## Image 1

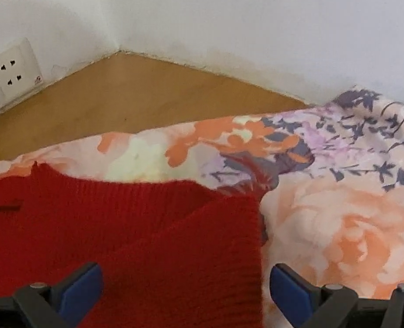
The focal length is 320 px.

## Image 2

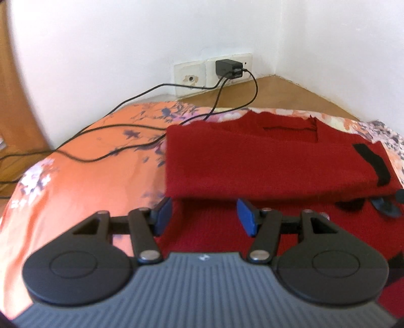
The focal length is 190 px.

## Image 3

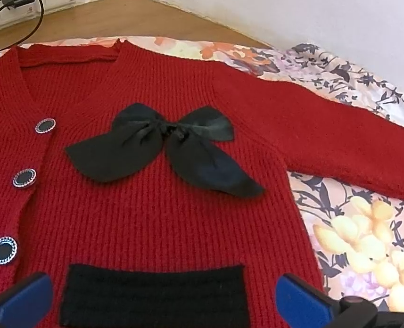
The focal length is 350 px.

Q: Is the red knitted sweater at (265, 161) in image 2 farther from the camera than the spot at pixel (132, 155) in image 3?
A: no
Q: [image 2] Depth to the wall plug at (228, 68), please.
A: 0.439 m
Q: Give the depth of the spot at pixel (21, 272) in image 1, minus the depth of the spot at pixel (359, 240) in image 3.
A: -0.102 m
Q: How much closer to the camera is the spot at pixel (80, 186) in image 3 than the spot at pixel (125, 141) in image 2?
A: 0.054 m
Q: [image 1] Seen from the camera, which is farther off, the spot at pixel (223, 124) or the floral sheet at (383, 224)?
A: the spot at pixel (223, 124)
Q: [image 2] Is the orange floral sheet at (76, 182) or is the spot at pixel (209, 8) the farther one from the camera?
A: the spot at pixel (209, 8)
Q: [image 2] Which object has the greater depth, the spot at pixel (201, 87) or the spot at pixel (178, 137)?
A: the spot at pixel (201, 87)
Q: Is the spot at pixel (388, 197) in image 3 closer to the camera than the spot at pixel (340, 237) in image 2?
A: no
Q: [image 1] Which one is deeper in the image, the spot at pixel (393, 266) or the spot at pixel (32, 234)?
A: the spot at pixel (32, 234)
